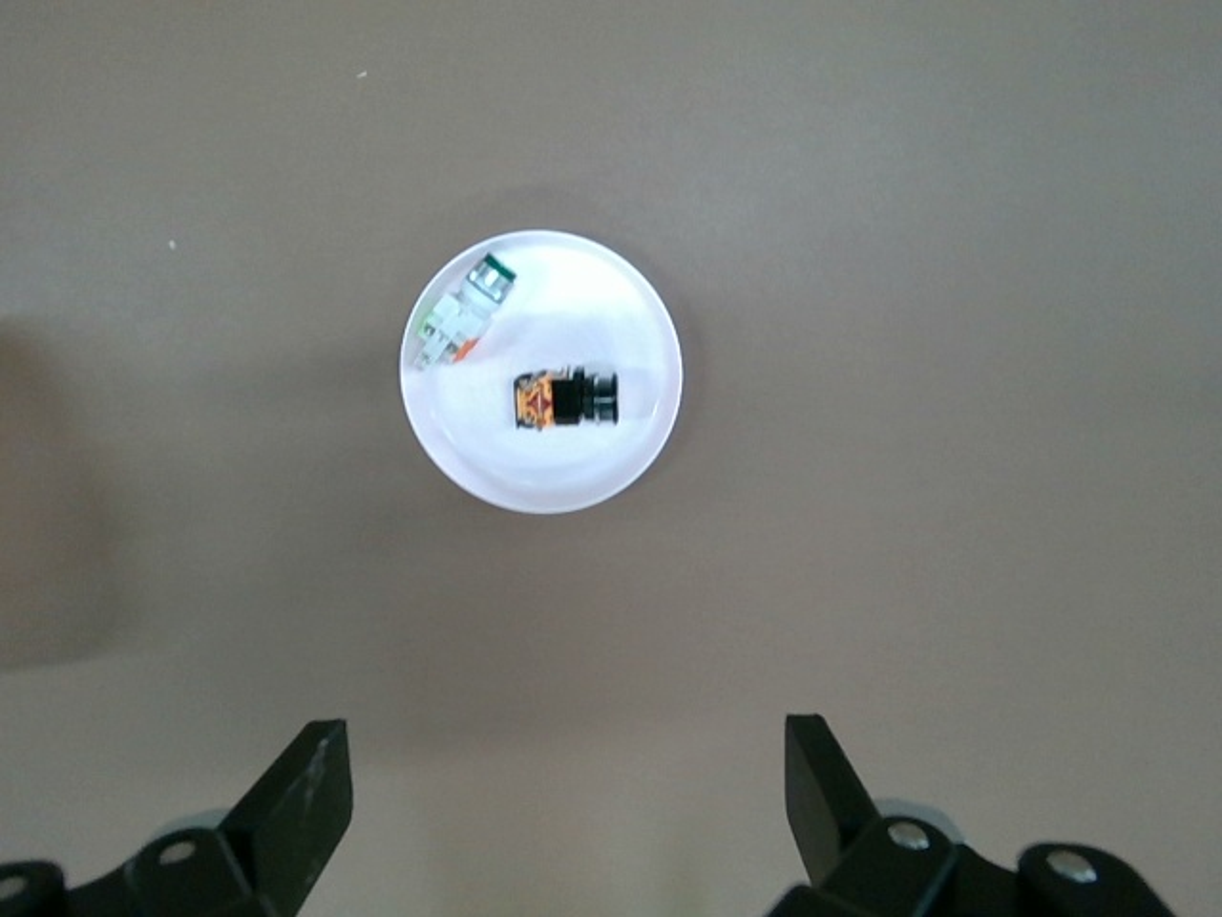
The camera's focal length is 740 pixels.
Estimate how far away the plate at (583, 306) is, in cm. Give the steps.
True size ≈ 18.6 cm
Opposite edges: (540, 232), (540, 512)
Size in pixels = 512 - 232 = 280 px
Depth = focal length × true size / size in pixels = 740 × 18.6 / 280 = 49.2 cm
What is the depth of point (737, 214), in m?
0.472
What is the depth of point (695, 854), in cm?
59.9
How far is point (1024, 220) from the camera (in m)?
0.470
